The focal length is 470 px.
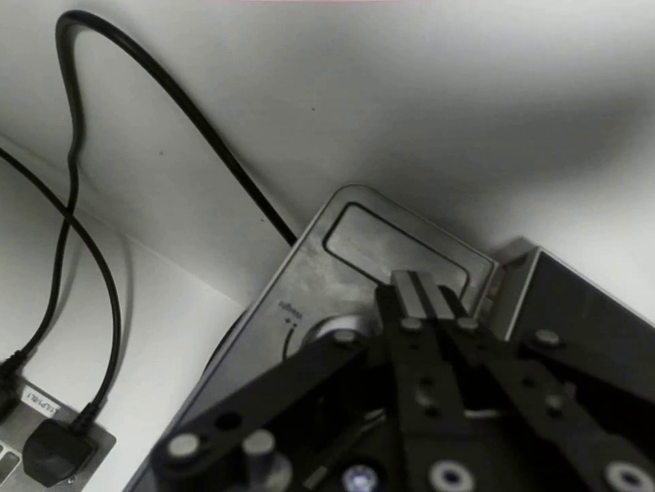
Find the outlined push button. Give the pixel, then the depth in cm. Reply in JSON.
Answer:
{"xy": [395, 240], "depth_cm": 19.7}

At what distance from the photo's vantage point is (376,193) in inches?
8.02

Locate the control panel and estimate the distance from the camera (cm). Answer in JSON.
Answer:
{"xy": [313, 269], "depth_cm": 18.2}

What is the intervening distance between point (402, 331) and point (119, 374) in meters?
0.40

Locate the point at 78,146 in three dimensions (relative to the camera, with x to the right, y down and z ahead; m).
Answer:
(-0.196, -0.079, 0.366)

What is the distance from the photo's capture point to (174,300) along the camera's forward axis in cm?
47.8

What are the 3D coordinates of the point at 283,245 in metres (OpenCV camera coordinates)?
(-0.031, 0.000, 0.331)

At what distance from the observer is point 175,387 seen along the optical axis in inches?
17.66

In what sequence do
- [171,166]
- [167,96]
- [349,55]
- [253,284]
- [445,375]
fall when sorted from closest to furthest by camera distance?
[445,375] → [349,55] → [167,96] → [171,166] → [253,284]

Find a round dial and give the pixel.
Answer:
(337,324)

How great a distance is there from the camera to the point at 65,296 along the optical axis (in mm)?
452

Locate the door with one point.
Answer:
(606,321)

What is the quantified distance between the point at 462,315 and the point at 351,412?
47mm

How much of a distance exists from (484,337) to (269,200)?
190 millimetres

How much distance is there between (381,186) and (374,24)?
8.2cm

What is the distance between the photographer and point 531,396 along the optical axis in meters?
0.09

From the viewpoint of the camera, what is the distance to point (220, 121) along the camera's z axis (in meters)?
0.25

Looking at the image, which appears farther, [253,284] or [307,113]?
[253,284]

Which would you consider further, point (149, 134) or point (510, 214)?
point (149, 134)

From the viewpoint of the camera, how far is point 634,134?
14.8cm

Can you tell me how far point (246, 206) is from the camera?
0.31 metres
